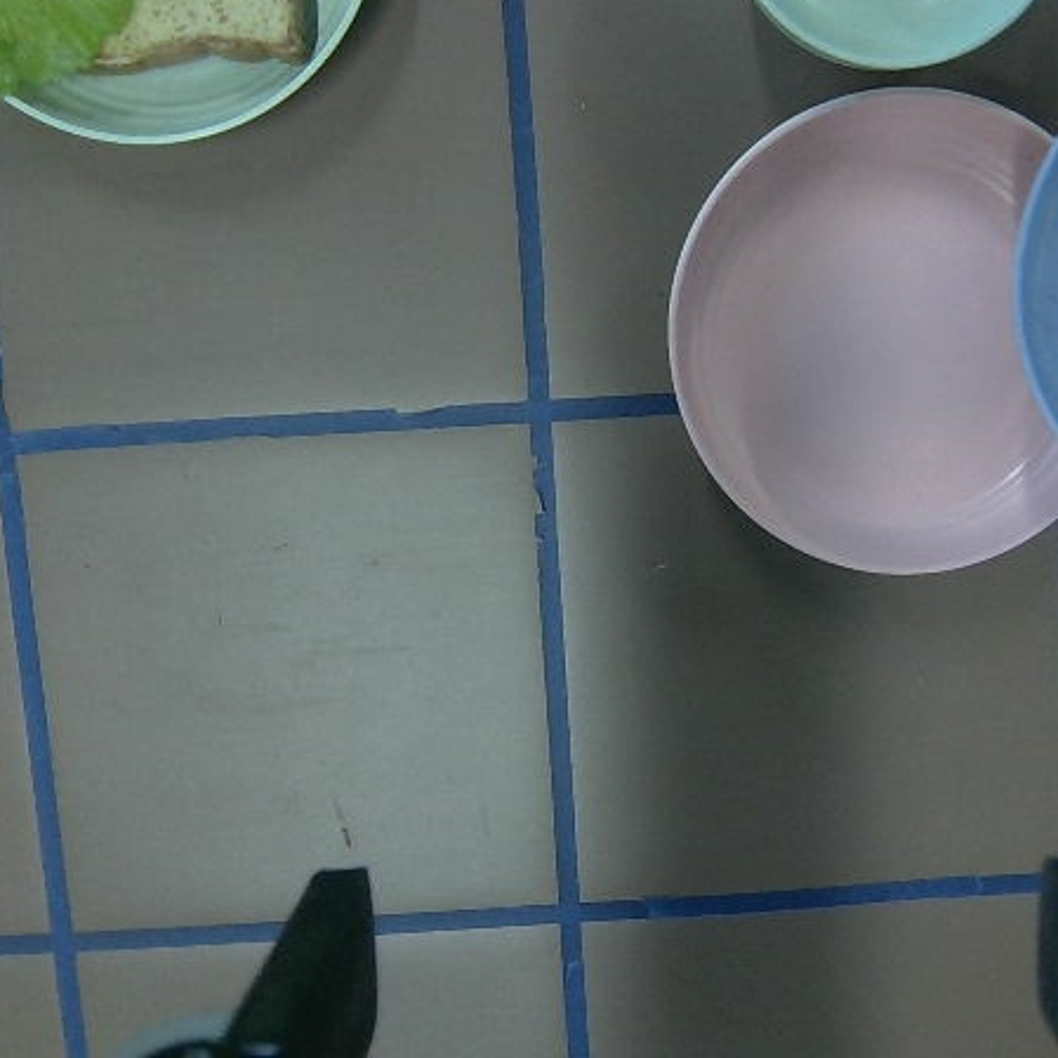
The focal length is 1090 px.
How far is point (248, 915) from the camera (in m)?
0.520
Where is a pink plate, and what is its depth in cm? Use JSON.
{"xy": [847, 364], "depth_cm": 48.7}
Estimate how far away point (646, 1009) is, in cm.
52.9
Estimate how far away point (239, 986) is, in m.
0.524
